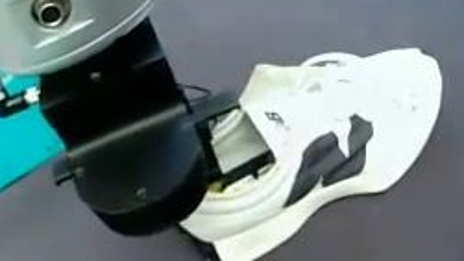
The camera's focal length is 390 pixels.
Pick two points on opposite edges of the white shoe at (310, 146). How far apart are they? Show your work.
Physical size ≈ 12.8 cm
Edges: (266, 65), (338, 198)
Size in the image = √((338 − 266)² + (198 − 65)²) = 151 px
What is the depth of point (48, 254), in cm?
41.2
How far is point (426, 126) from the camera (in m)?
0.324
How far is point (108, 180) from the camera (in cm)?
18.3
